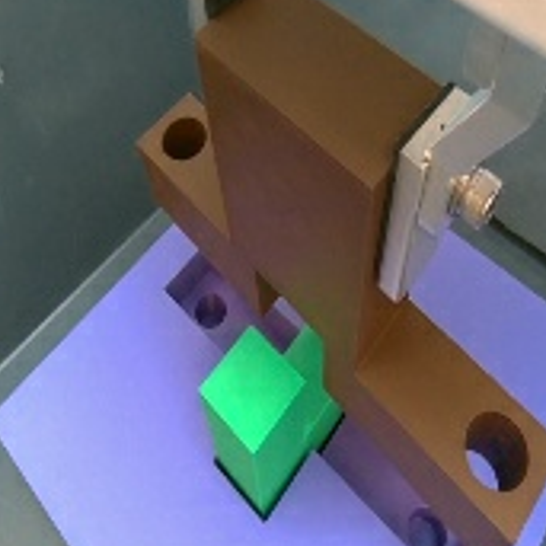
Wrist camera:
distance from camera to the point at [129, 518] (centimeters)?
22.6 centimeters.
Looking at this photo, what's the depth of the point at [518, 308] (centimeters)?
26.8 centimeters.
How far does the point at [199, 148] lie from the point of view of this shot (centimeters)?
23.3 centimeters.
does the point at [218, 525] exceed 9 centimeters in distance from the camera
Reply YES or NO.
YES.
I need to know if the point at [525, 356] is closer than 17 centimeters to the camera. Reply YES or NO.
NO.
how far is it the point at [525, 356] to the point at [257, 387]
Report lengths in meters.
0.151 meters.
